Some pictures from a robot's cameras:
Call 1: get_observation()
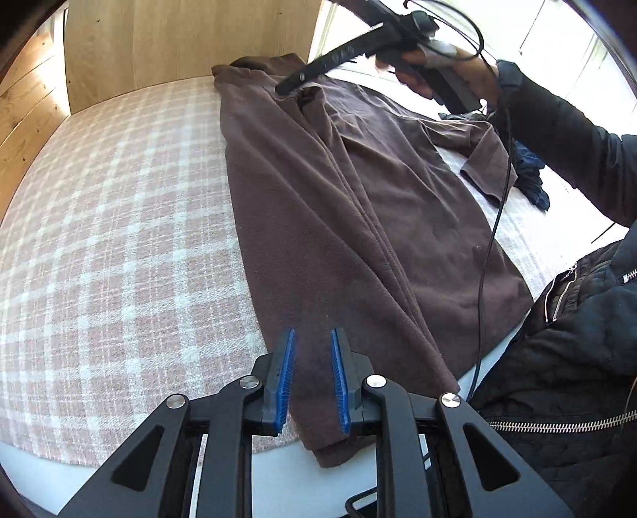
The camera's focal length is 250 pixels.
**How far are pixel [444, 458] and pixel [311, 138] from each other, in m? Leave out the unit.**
0.276

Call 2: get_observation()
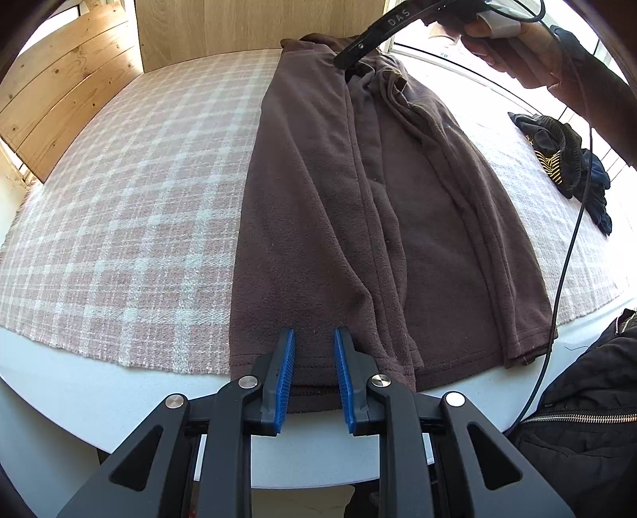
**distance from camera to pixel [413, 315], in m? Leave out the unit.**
0.155

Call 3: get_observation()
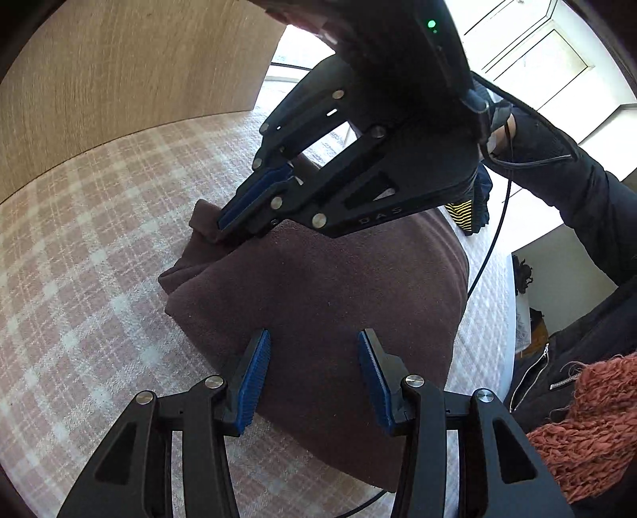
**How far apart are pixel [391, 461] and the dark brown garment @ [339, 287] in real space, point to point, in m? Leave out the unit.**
0.124

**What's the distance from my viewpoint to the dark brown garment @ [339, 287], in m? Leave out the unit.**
0.154

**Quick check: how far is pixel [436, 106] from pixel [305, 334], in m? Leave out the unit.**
0.132

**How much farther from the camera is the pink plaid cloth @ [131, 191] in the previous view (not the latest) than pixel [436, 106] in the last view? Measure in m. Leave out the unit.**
0.120

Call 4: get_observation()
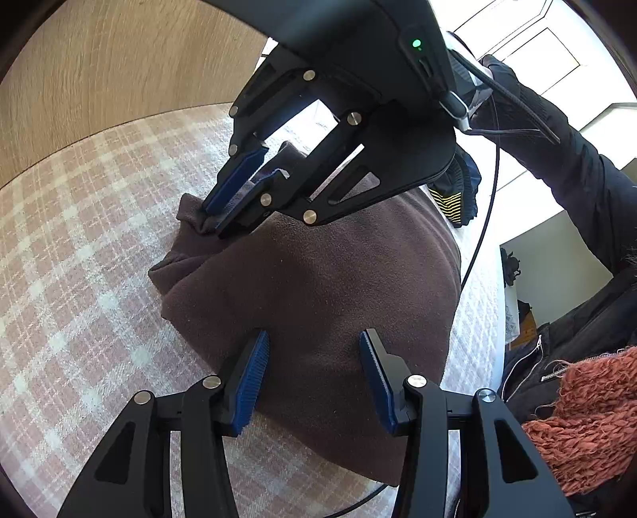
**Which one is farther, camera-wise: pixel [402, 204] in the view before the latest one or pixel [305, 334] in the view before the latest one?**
pixel [305, 334] in the view before the latest one

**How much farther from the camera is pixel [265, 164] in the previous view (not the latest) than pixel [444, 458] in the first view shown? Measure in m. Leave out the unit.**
0.101

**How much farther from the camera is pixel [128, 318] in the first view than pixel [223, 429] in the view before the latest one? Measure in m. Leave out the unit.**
0.072

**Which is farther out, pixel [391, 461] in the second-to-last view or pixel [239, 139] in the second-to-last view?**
pixel [239, 139] in the second-to-last view

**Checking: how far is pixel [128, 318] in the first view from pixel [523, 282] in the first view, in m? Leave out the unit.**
0.434

